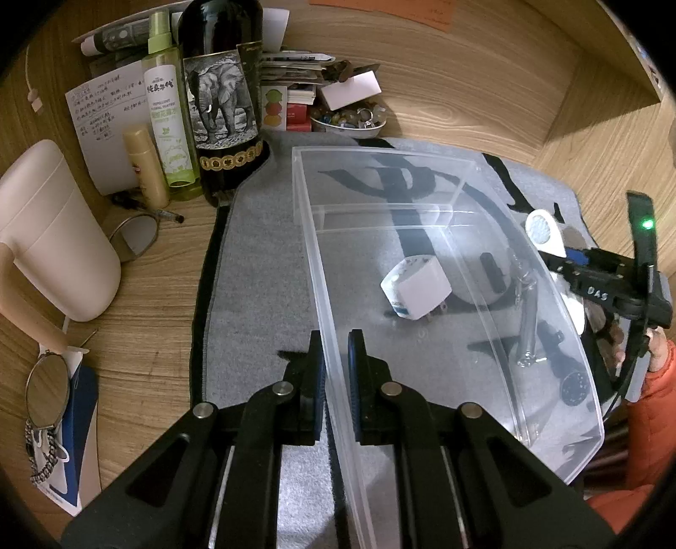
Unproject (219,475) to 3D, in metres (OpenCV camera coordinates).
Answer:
(-0.032, 0.055, 0.049)

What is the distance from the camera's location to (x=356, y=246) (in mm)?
225

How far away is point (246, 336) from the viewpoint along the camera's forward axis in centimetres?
16.8

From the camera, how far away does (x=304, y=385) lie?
8.1 cm

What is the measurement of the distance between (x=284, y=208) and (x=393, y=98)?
0.923 ft

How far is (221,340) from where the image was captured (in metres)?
0.165

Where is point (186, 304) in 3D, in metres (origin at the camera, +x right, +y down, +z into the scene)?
(-0.124, 0.025, 0.185)

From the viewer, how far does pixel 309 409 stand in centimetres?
7.2

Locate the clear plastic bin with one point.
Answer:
(448, 189)

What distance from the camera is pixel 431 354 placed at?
0.177 m

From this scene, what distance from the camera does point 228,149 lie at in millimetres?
191

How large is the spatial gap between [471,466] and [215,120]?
247 mm

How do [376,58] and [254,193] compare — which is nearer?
[254,193]

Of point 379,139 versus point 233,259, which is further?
point 379,139

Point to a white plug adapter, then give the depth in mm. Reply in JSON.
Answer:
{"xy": [416, 293], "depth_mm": 162}

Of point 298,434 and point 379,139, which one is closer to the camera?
point 298,434

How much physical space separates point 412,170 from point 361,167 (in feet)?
0.153

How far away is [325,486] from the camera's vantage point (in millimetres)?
117

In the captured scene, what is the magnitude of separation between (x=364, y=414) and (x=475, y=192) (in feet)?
0.685

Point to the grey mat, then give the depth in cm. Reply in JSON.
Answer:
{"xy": [254, 261], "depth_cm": 20.2}
